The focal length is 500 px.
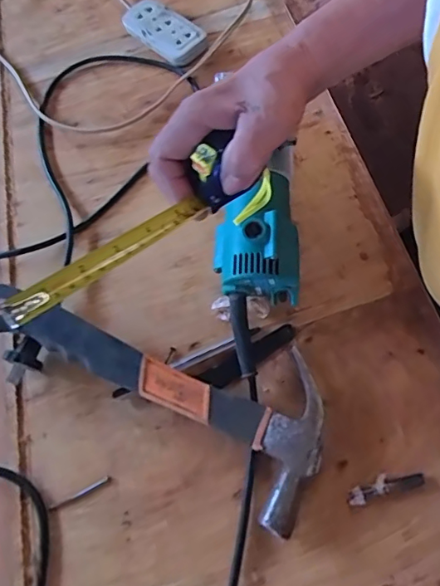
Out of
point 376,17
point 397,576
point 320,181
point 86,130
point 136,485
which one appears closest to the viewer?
point 376,17

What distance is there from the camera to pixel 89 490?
1.564ft

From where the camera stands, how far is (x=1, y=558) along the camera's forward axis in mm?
478

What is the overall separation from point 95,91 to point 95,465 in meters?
0.416

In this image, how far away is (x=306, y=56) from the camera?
0.327m

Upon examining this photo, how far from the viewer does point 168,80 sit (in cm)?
59.5

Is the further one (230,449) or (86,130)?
(86,130)

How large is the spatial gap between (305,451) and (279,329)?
0.347 ft

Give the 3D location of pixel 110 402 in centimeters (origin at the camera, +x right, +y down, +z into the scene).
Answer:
(-9.3, 9.0, 49.6)

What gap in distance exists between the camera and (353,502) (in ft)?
1.424

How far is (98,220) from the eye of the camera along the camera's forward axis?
55.0 centimetres

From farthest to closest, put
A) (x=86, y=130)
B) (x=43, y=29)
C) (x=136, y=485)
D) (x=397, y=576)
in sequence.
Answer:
1. (x=43, y=29)
2. (x=86, y=130)
3. (x=136, y=485)
4. (x=397, y=576)

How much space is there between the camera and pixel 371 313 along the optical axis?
18.84 inches

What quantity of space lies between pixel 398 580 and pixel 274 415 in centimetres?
14.5

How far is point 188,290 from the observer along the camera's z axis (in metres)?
0.517

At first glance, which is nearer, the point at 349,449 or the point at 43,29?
the point at 349,449

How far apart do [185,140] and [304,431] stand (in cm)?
25.2

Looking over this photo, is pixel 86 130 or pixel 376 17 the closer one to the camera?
pixel 376 17

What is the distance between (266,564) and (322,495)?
0.207ft

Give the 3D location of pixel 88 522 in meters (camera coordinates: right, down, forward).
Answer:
(-0.100, 0.173, 0.469)

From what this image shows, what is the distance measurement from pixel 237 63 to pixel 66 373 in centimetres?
40.5

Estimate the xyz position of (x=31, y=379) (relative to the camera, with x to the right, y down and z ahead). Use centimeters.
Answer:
(-16.9, 7.0, 51.1)

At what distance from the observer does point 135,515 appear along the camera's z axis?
466 millimetres
